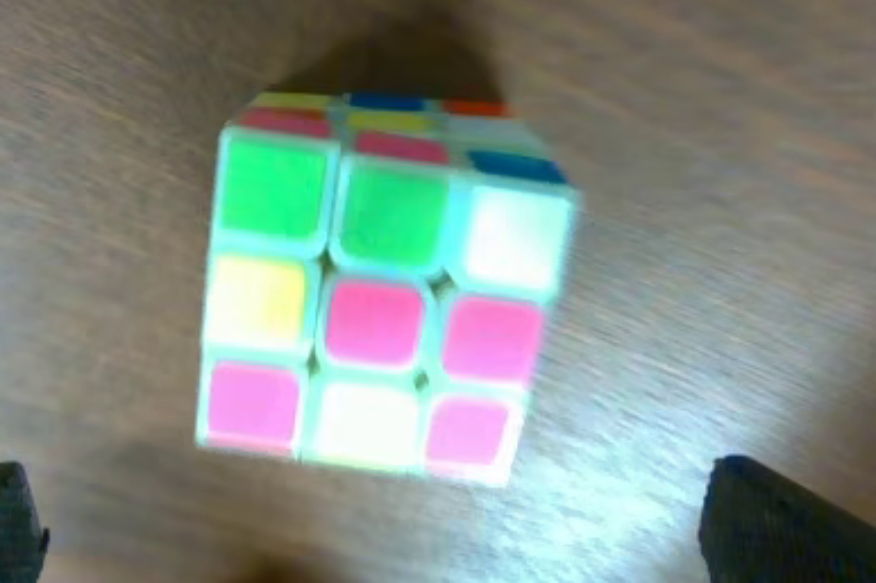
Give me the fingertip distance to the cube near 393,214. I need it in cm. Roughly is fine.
approximately 4 centimetres
